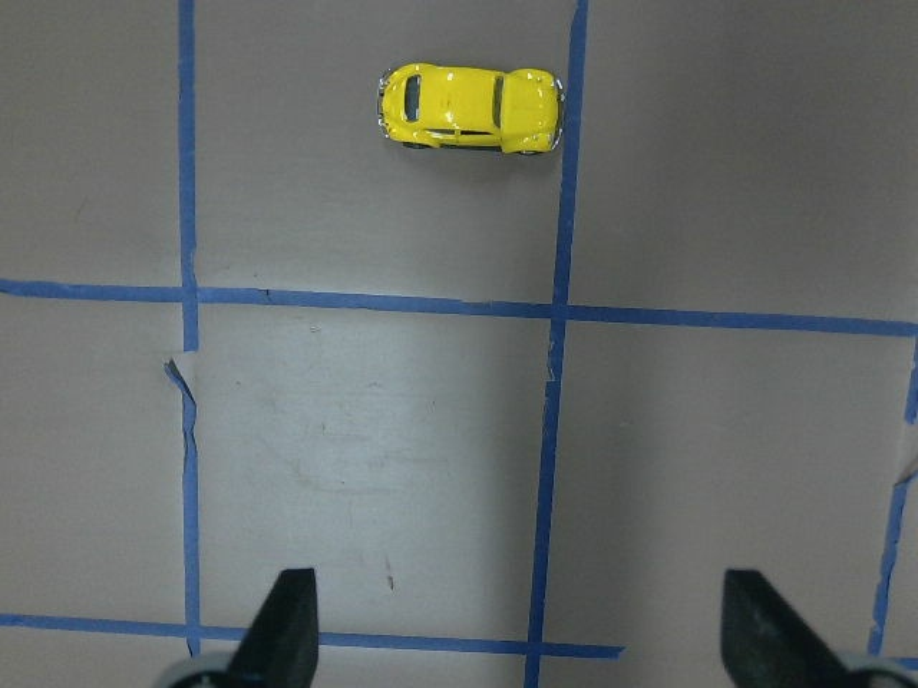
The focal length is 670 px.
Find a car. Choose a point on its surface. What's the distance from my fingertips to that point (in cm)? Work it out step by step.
Where the fingertips would meet: pixel (514, 585), depth ≈ 16.0 cm
Car: pixel (432, 106), depth ≈ 38.9 cm
Ahead = object depth - fingertip depth = 38.9 - 16.0 = 22.9 cm
Right of the fingertips ≈ -3.0 cm
Down from the fingertips ≈ -19.8 cm
Total distance = √(ahead² + right² + down²) = √(22.9² + (-3.0)² + (-19.8)²) = 30.4 cm
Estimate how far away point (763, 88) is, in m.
0.417
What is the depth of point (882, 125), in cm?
42.0
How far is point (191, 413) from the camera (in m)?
0.450
